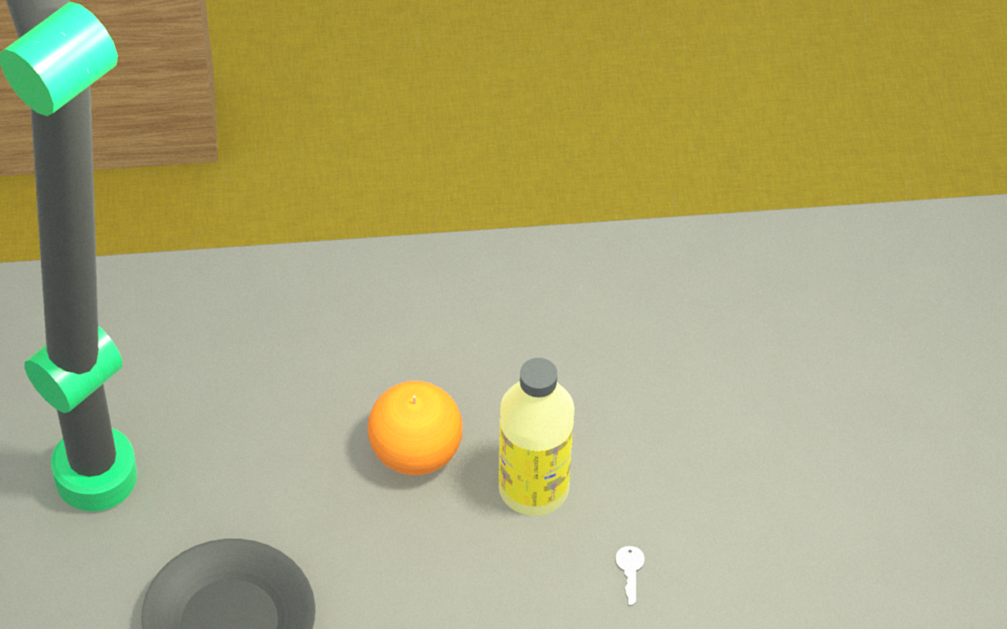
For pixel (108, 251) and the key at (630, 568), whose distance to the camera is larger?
pixel (108, 251)

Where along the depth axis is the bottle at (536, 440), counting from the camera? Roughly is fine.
215 centimeters

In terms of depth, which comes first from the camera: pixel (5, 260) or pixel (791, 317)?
pixel (791, 317)

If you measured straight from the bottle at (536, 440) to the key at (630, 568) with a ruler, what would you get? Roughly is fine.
15 centimeters

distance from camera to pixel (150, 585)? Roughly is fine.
218 centimeters

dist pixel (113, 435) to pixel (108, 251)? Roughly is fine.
131 centimeters

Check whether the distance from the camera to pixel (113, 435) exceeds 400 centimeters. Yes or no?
no

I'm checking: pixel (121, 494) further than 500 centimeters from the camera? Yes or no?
no

